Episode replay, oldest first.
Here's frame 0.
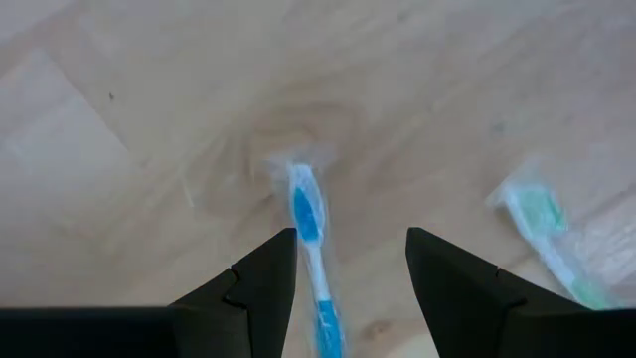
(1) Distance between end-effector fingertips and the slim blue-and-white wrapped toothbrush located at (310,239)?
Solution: 4.6 centimeters
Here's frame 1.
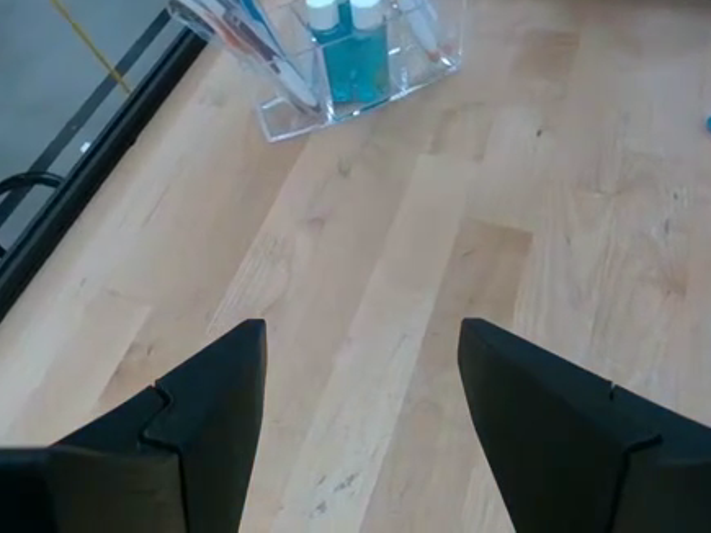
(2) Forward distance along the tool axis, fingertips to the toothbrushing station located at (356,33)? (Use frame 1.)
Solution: 32.7 centimeters
